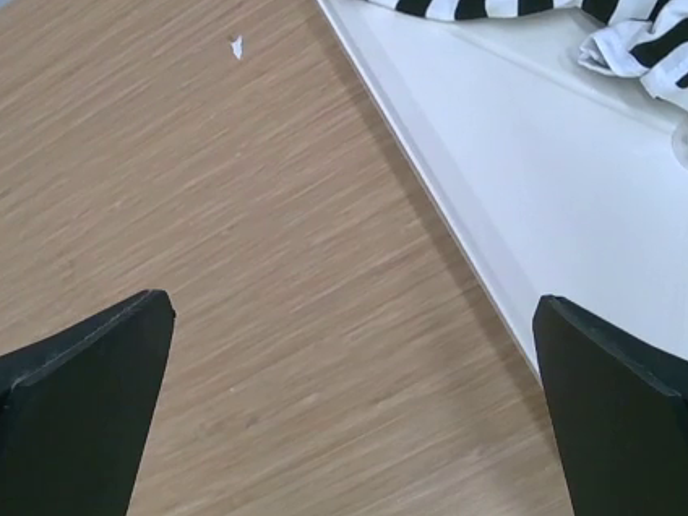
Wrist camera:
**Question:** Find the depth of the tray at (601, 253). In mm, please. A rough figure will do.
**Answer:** 330 mm.

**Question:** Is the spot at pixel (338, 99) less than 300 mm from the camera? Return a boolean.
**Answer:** False

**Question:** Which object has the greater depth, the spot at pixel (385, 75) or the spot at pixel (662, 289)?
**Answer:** The spot at pixel (385, 75).

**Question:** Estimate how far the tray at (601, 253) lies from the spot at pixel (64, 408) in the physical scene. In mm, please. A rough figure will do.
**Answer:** 292 mm.

